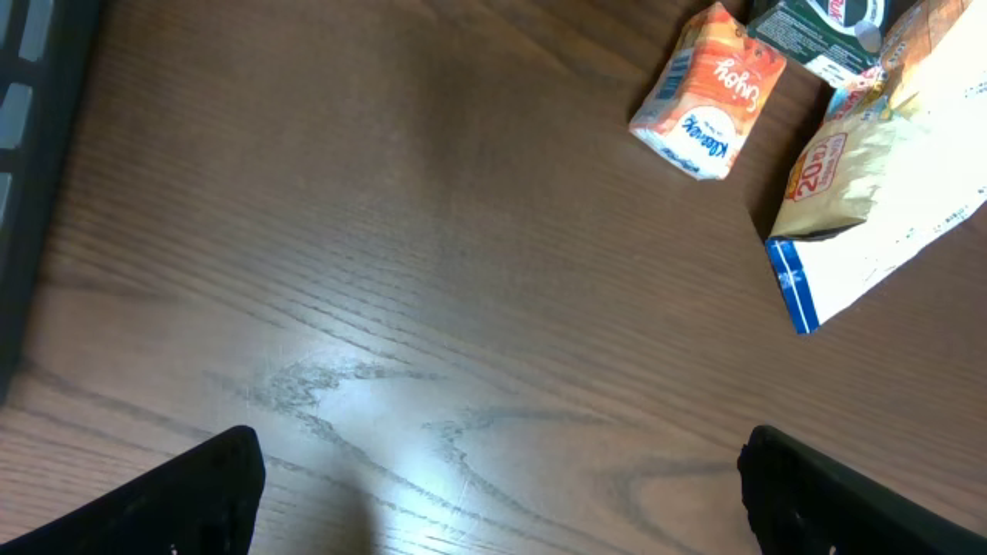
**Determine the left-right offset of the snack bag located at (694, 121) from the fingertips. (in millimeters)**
98 mm to the right

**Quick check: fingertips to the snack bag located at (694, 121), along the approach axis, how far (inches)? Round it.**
Around 7 in

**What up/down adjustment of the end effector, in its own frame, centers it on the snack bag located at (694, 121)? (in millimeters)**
34 mm up

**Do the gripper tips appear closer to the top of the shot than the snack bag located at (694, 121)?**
No

